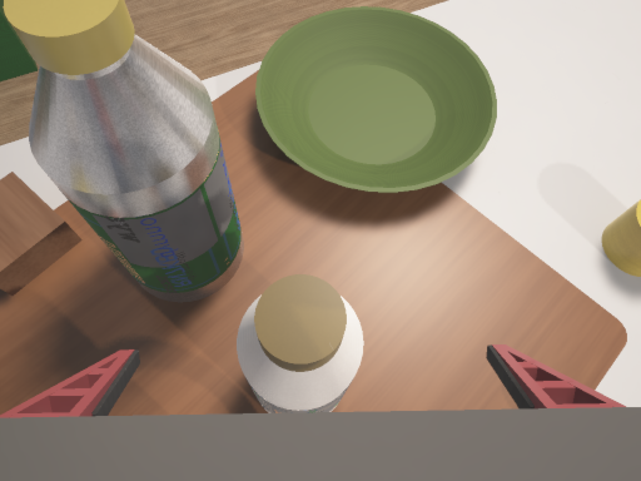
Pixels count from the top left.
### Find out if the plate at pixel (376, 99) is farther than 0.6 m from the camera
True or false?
false

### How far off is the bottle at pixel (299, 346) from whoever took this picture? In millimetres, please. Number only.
150

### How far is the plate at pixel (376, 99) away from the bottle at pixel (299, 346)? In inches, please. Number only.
8.6

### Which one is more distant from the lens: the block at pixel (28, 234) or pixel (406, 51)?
pixel (406, 51)

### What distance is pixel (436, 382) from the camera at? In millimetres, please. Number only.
245

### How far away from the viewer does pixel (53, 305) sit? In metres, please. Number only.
0.255

